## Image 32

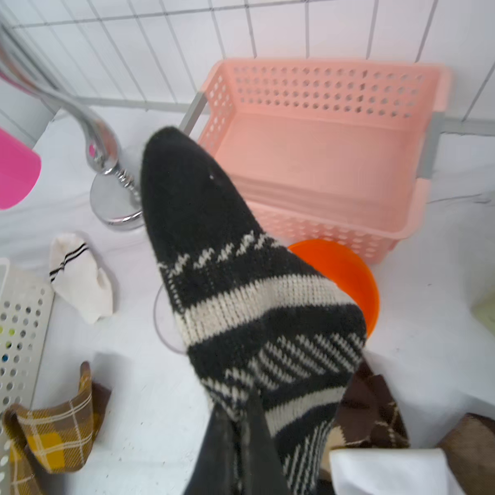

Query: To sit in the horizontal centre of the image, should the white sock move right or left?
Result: Right.
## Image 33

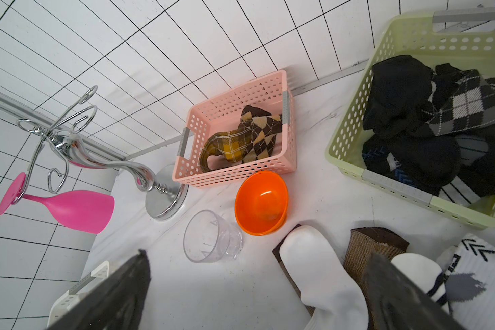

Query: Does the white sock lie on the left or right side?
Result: Right.
